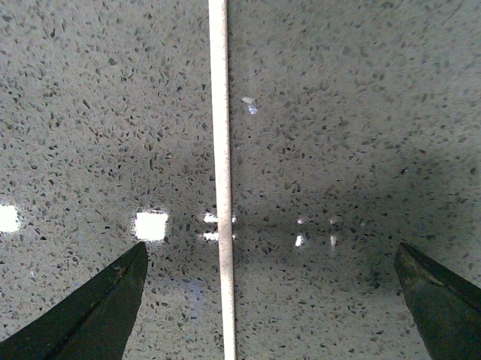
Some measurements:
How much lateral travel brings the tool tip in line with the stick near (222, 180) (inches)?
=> left: 0.6 inches
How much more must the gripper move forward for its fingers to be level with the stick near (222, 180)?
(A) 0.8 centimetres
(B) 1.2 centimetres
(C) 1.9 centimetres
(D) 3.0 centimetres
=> (D)
